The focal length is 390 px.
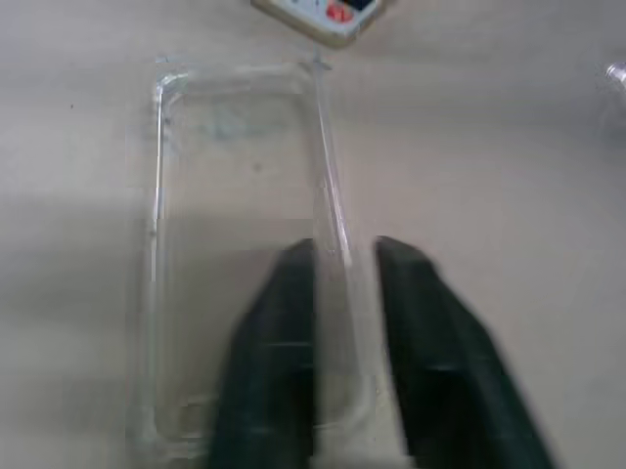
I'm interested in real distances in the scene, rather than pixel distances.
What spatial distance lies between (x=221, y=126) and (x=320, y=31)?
5.8cm

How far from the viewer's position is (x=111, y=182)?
0.409 feet

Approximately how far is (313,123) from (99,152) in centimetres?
7.4

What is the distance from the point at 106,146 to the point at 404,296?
0.11m

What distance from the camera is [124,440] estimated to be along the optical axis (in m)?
0.09

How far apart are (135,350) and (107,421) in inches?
0.69

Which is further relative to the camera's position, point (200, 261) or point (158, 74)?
point (158, 74)

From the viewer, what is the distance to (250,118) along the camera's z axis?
136 millimetres

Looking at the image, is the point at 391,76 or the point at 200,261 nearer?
the point at 200,261

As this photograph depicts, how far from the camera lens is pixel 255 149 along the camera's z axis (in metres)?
0.13

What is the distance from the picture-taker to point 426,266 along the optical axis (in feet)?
0.26

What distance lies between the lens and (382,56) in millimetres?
150

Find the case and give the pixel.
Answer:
(241, 244)

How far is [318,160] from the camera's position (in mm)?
128

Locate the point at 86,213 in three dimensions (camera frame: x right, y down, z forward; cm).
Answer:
(-7.1, -0.7, 12.0)

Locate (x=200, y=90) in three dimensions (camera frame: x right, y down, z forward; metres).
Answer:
(-0.041, -0.053, 0.140)

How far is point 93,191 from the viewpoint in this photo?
0.12m

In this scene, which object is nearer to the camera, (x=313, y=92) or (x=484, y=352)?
(x=484, y=352)
